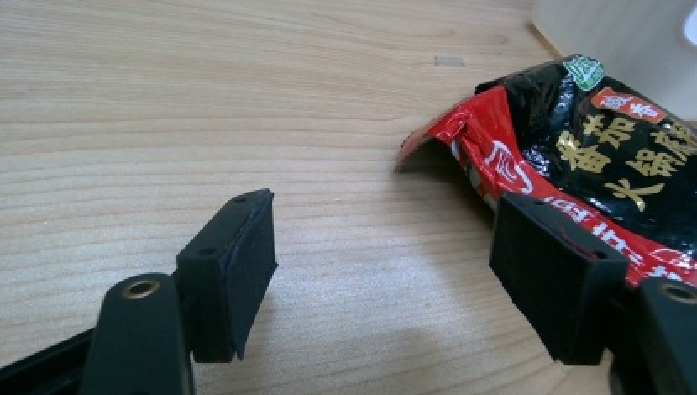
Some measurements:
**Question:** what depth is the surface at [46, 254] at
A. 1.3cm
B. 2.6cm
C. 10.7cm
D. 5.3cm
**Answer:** C

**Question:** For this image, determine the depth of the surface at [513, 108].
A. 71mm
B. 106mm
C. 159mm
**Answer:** C

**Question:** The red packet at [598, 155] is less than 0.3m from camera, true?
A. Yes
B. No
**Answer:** A

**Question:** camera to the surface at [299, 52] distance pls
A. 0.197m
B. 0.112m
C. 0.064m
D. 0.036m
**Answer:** A

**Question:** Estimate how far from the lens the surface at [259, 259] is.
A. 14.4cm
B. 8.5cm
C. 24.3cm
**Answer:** B

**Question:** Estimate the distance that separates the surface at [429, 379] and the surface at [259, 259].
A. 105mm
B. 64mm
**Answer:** B

